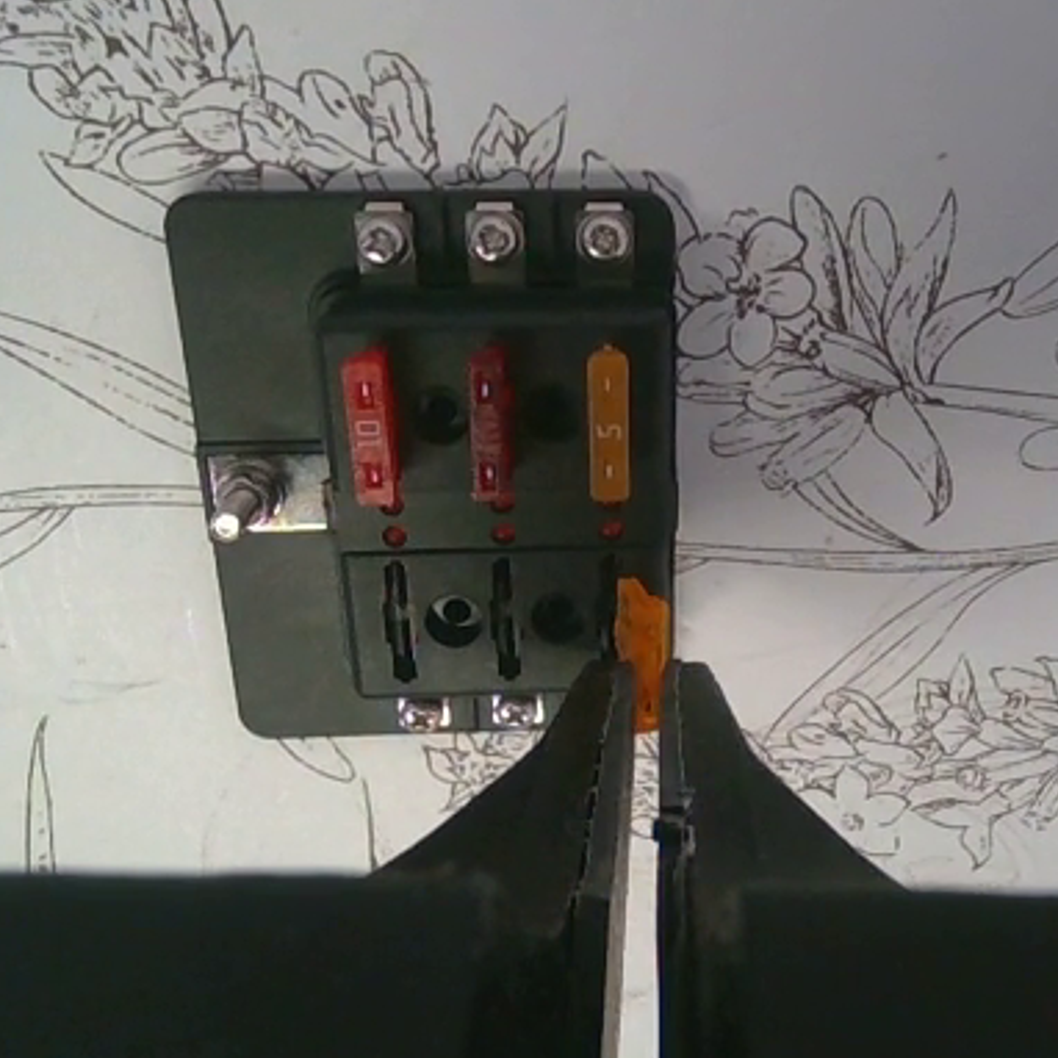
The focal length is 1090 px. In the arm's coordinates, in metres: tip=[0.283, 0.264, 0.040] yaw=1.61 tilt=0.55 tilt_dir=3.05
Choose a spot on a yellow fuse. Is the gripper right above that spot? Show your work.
Yellow fuse: pixel (607, 369)
Where the gripper would land: (612, 650)
Gap right in the picture ≈ 0.001 m
Gap up in the picture ≈ 0.043 m
Picture right, in the arm's axes = (cos(yaw), sin(yaw)) = (cos(1.61), sin(1.61)) = (-0.039, 0.999)
Picture up, in the arm's axes = (-sin(yaw), cos(yaw)) = (-0.999, -0.039)
Move = gap right × picture right + gap up × picture up = 0.001 × (-0.039, 0.999) + 0.043 × (-0.999, -0.039) = (-0.043, -0.001) m
New position = tip + move = (0.283, 0.264) + (-0.043, -0.001) = (0.240, 0.263) m
Length of the move = √((-0.043)² + (-0.001)²) = 0.043 m
Lined up (within 0.02 m)? 0.043 ≥ 0.02, so no
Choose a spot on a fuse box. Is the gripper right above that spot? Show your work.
Fuse box: pixel (430, 372)
Where the gripper would land: (612, 650)
Gap right in the picture ≈ -0.023 m
Gap up in the picture ≈ 0.042 m
Picture right, in the arm's axes = (cos(yaw), sin(yaw)) = (cos(1.61), sin(1.61)) = (-0.039, 0.999)
Picture up, in the arm's axes = (-sin(yaw), cos(yaw)) = (-0.999, -0.039)
Move = gap right × picture right + gap up × picture up = -0.023 × (-0.039, 0.999) + 0.042 × (-0.999, -0.039) = (-0.041, -0.025) m
New position = tip + move = (0.283, 0.264) + (-0.041, -0.025) = (0.242, 0.239) m
Length of the move = √((-0.041)² + (-0.025)²) = 0.048 m
Lined up (within 0.02 m)? 0.048 ≥ 0.02, so no
